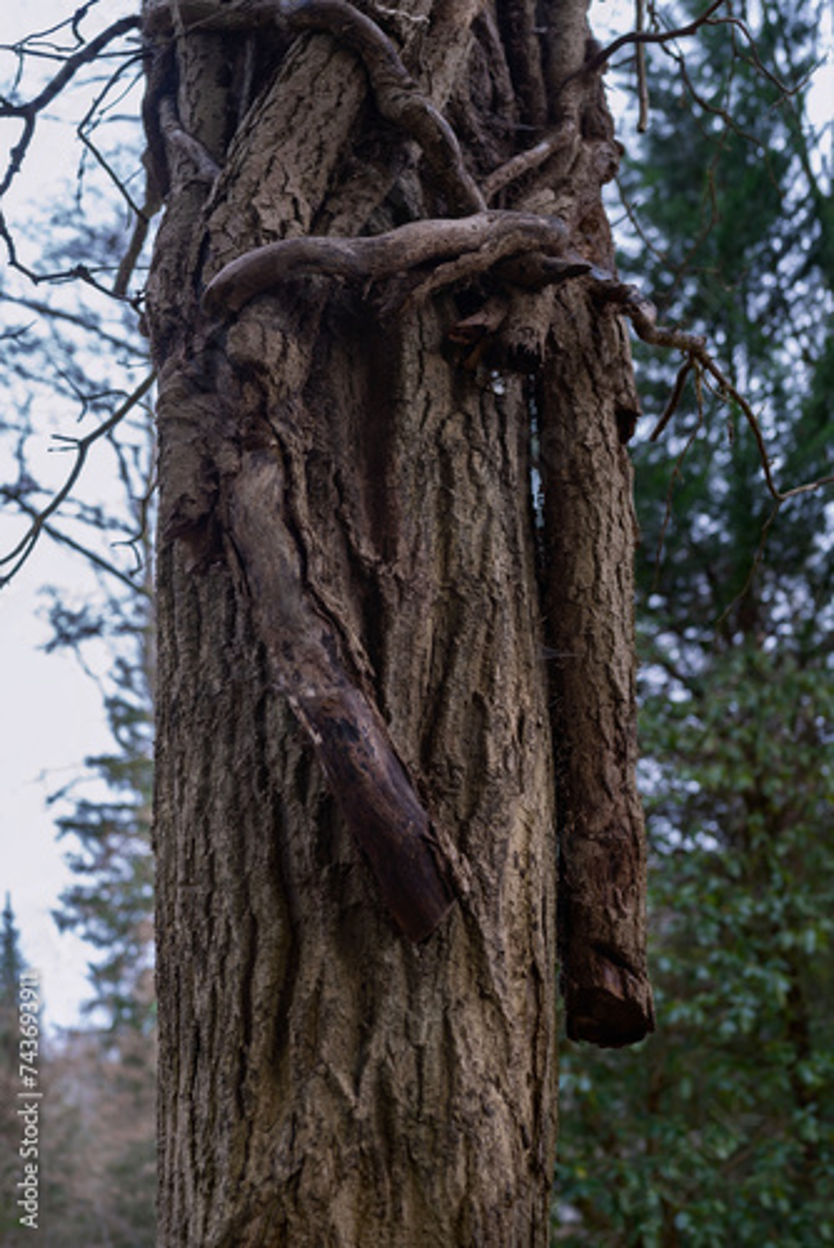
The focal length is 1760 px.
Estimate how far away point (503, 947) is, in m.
2.454
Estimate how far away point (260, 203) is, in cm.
264.8
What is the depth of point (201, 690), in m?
2.584
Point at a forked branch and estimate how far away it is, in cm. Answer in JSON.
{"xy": [385, 253], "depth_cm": 259.7}
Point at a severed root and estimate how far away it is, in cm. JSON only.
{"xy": [335, 710], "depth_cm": 235.6}
